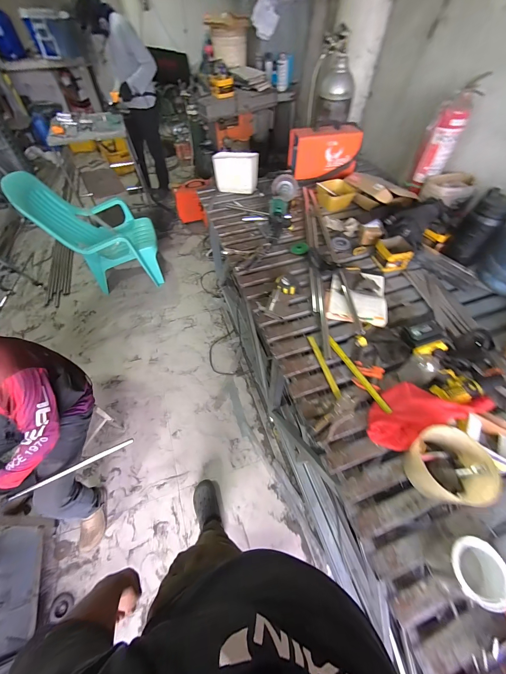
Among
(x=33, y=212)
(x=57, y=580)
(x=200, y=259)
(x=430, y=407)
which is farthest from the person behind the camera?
(x=200, y=259)

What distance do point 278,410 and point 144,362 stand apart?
3.309 ft

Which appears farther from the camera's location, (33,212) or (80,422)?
(33,212)

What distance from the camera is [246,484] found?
143.4 centimetres

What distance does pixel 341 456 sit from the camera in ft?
2.40

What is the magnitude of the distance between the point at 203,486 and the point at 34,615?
29.83 inches

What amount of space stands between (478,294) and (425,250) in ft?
0.91

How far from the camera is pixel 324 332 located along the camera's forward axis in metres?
0.95

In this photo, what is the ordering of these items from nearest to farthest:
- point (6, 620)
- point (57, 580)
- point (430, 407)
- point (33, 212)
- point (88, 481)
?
point (430, 407)
point (6, 620)
point (57, 580)
point (88, 481)
point (33, 212)

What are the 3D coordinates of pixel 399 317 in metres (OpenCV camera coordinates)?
(0.562, -0.073, 1.022)

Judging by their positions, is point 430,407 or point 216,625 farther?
point 430,407

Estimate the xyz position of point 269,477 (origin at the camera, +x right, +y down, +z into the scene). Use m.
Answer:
(0.092, 0.765, 1.442)

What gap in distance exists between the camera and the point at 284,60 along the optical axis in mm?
2031

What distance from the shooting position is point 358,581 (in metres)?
1.05

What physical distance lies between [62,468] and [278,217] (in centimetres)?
139.2

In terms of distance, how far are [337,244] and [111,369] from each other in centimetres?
164.0

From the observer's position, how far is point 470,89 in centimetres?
110.4

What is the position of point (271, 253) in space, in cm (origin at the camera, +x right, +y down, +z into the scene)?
(8.6, -39.1, 124.5)

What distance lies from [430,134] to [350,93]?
1.974 ft

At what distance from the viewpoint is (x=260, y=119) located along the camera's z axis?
200.2 cm

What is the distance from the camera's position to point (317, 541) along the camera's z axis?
1.25m

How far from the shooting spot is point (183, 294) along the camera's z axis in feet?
7.18

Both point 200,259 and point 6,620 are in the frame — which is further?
point 200,259
